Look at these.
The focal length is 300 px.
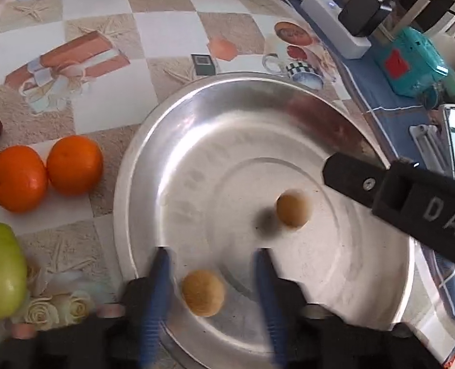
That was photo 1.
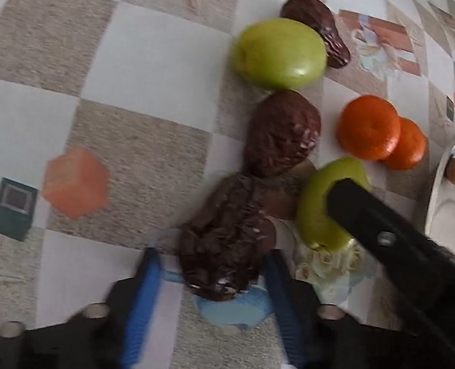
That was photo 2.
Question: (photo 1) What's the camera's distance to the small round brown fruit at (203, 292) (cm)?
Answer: About 15.7 centimetres from the camera.

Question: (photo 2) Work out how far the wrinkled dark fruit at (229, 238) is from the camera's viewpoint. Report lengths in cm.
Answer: Approximately 12.1 centimetres.

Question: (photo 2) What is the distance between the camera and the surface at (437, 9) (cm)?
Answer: Looks like 29.4 centimetres.

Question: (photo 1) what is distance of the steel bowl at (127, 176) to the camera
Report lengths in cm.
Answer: 15.5 centimetres from the camera.

